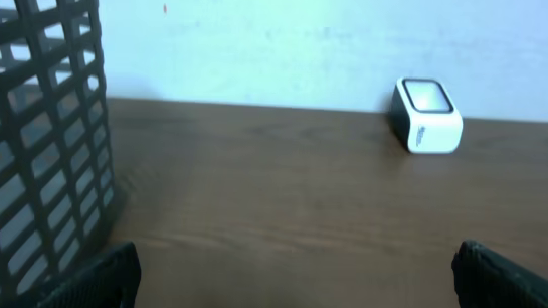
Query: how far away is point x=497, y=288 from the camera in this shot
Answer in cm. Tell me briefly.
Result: About 6.9 cm.
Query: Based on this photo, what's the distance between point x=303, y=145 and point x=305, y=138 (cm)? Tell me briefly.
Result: Approximately 2.3 cm.
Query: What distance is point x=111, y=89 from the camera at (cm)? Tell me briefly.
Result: It's roughly 64.6 cm from the lens.
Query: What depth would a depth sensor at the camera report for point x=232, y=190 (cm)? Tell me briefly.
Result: I'd say 42.5 cm.
